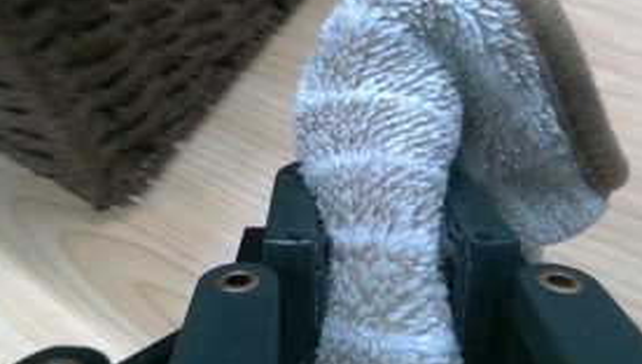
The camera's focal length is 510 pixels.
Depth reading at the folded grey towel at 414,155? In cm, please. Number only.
8.5
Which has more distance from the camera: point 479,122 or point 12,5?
point 12,5
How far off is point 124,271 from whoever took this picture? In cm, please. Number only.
18.8
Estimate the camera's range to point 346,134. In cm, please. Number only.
8.8
